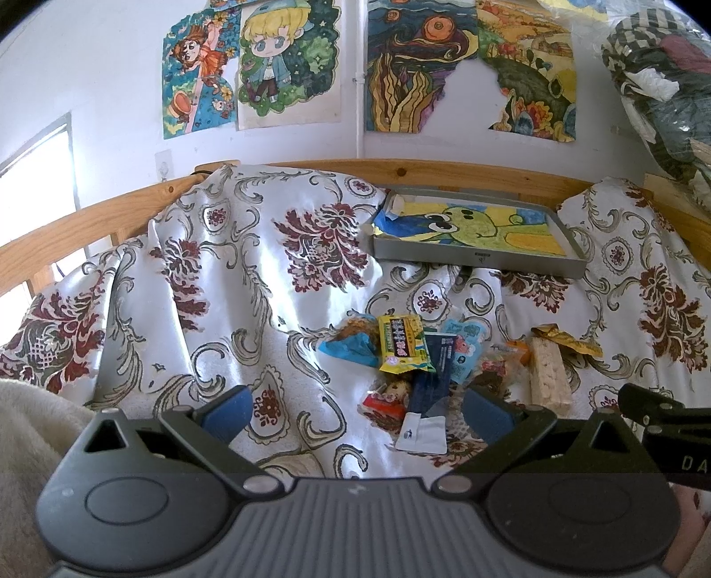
Q1. I'm wondering how far point (182, 316) is from point (256, 459). Report lengths in centimeters.
A1. 18.8 cm

Q2. Please report the distance between the lens and point (256, 459). Report lengths in centimeters.
A2. 24.2 cm

Q3. Tell me whether point (454, 66) is closer to the camera than point (185, 196).
A3. No

Q4. What depth would a depth sensor at the camera report for point (182, 316) (centimeters)?
A4. 33.6 cm

Q5. camera to point (372, 62) distance pls
Report lengths in centimeters.
A5. 60.0 cm

Q6. Of the two, point (204, 247) and point (440, 178), which one is farther back?
A6. Point (440, 178)

Q7. Give me the direct distance from point (372, 62) to point (204, 247). Report lengths in centimeters.
A7. 56.4 cm

Q8. Not the pixel distance, the real one: how far is point (440, 178) from point (185, 196) (centimeters)?
A8. 51.1 cm

